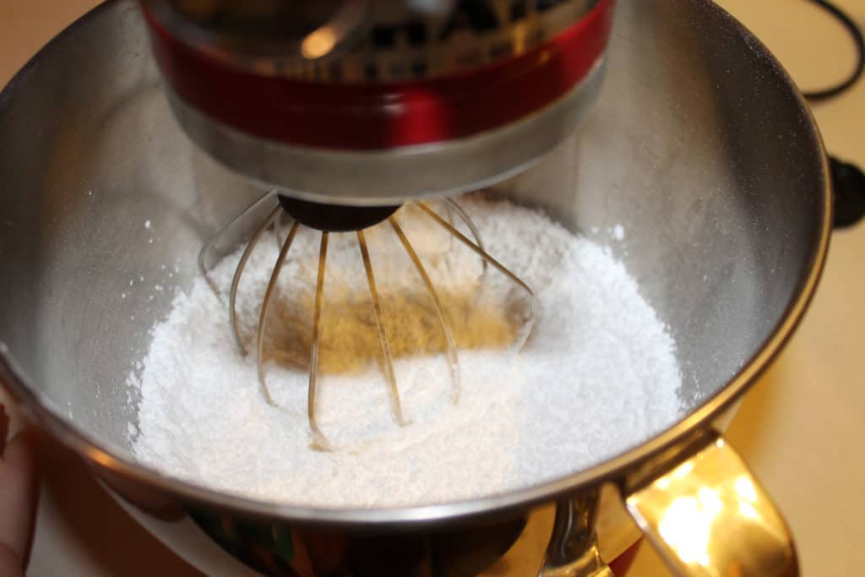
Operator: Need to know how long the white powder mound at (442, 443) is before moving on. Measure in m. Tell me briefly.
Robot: 0.173 m.
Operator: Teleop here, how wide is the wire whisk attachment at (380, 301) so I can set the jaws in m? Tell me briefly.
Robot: I'd estimate 0.110 m.
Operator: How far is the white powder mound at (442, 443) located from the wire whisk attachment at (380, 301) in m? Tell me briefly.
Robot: I get 0.066 m.
